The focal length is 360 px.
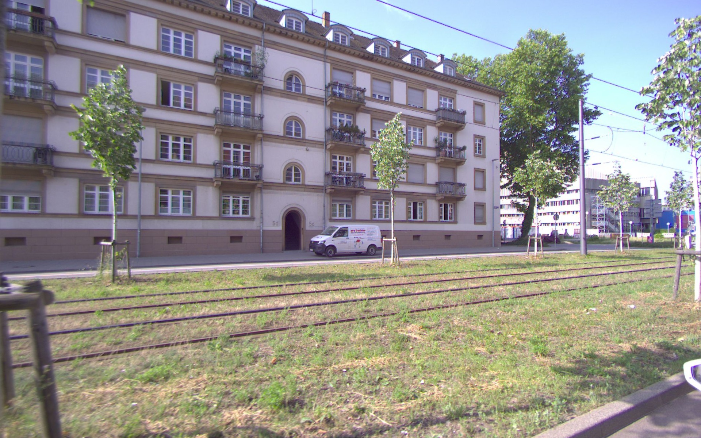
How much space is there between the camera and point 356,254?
74.2 ft

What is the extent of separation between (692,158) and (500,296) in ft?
14.6

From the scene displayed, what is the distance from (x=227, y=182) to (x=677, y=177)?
36.4m

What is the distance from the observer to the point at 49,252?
1882 cm

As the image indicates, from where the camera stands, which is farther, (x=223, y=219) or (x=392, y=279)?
(x=223, y=219)

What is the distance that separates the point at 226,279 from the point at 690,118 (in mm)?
11708

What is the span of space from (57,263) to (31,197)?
17.3ft

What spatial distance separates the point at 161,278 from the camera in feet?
35.3

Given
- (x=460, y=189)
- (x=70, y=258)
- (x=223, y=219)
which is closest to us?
(x=70, y=258)

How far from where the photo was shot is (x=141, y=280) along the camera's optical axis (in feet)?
34.5

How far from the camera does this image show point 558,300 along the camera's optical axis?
760 cm

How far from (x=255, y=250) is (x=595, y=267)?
1896 cm

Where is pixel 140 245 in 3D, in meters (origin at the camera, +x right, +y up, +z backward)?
(-12.34, -1.33, -20.85)

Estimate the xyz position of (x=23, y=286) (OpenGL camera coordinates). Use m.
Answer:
(-8.12, -1.53, -8.86)

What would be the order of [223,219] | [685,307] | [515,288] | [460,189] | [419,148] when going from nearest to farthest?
1. [685,307]
2. [515,288]
3. [223,219]
4. [419,148]
5. [460,189]

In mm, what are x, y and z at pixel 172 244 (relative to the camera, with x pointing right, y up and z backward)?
(-10913, -1307, -21681)

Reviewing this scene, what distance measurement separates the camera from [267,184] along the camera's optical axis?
80.8ft

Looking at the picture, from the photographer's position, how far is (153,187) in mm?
21251

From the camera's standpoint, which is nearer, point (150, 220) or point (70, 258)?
point (70, 258)

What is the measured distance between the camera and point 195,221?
879 inches

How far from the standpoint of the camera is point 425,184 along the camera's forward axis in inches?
1247

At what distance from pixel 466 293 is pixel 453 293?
0.33m

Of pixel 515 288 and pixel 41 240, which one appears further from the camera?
pixel 41 240
